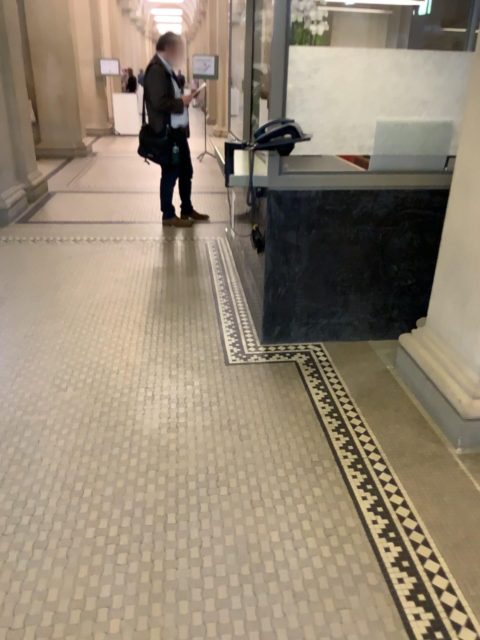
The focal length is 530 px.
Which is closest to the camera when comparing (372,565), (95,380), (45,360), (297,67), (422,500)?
(372,565)

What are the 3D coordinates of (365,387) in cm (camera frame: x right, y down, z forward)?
(64, 36, 273)

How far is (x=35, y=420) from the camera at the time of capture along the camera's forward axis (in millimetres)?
2424

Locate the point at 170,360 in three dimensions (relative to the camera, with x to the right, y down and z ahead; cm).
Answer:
(-40, 24, 297)

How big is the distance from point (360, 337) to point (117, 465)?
66.1 inches

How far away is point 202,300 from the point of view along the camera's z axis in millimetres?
3795

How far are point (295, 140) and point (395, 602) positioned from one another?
192 cm

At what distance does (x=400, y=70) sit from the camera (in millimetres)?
2648

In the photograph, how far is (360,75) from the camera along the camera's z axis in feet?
8.66

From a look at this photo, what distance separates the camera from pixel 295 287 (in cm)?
303

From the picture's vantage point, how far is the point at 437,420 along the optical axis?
2398mm

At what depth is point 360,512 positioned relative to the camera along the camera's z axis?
194cm

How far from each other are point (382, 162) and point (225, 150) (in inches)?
33.2

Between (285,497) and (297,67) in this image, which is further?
(297,67)

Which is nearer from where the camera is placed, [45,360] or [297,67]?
[297,67]

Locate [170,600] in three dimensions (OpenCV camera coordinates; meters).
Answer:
(-0.22, 0.86, 1.60)

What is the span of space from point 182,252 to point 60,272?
3.55 ft

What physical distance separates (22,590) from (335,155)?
7.74ft

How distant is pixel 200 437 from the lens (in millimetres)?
2336

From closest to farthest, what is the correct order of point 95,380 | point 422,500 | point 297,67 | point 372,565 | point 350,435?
point 372,565 < point 422,500 < point 350,435 < point 297,67 < point 95,380

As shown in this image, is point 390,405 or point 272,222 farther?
point 272,222

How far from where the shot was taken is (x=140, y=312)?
357 centimetres

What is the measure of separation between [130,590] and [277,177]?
2.00 meters
